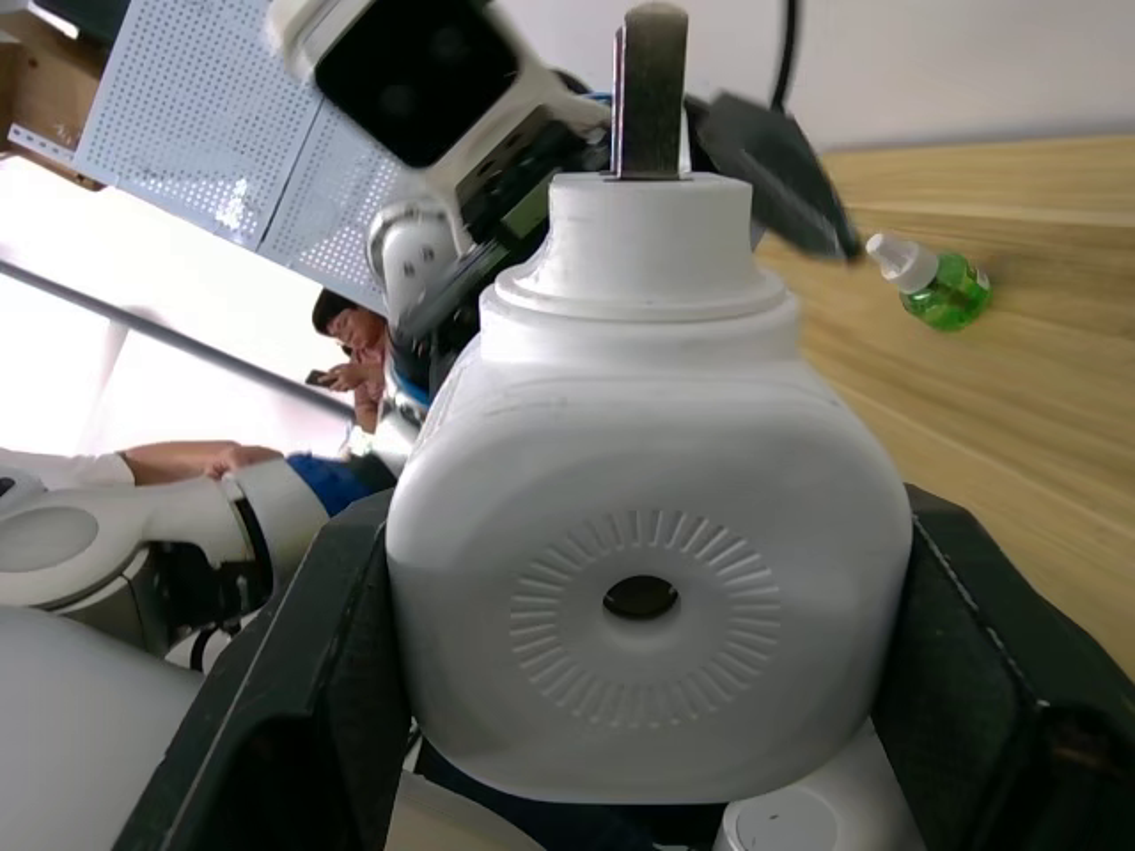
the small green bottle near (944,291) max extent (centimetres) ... 8.1
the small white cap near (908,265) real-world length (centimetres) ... 4.5
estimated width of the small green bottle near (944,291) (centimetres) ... 3.5
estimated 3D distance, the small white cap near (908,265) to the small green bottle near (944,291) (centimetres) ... 2.9
